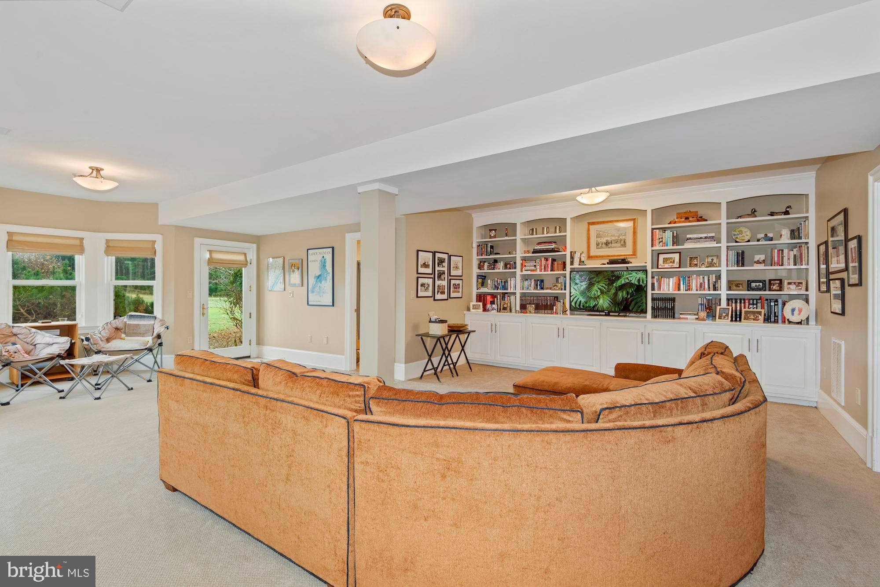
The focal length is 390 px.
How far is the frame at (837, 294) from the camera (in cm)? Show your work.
Edges: (837, 278), (837, 314)
Real size ≈ 35.2 cm
Size in the image = 314 - 278 = 36 px
Distance from the camera = focal length · real size / size in the image = 390 · 35.2 / 36 = 381.3 cm
